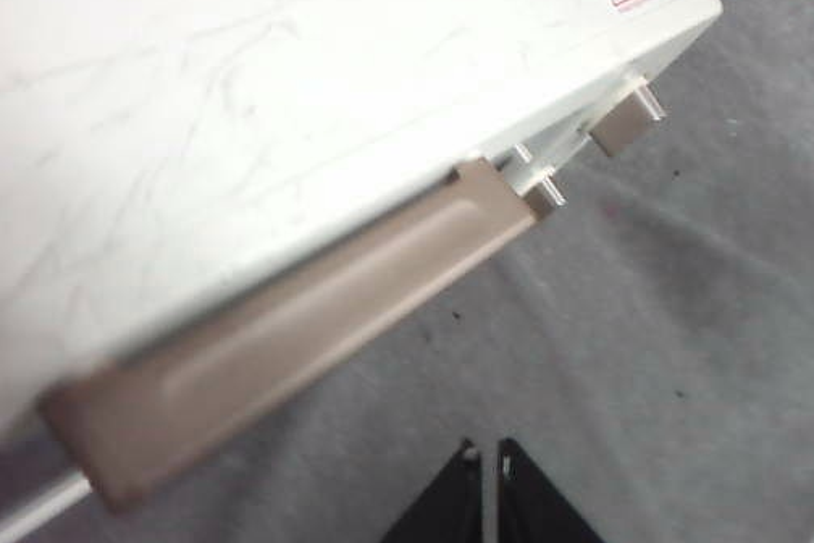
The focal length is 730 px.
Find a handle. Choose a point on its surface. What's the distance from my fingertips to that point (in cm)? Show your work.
Where the fingertips would meet: pixel (496, 463), depth: about 12.3 cm
Handle: pixel (286, 335), depth: about 17.2 cm
Forward = object depth - fingertip depth = 17.2 - 12.3 = 4.9 cm
Right of the fingertips: about -4.9 cm
Down from the fingertips: about -1.8 cm
Straight-line distance = sqrt(forward^2 + right^2 + down^2) = sqrt(4.9^2 + (-4.9)^2 + (-1.8)^2) = 7.2 cm
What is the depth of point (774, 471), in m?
0.495
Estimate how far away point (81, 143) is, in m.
0.156
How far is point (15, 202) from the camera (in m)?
0.145
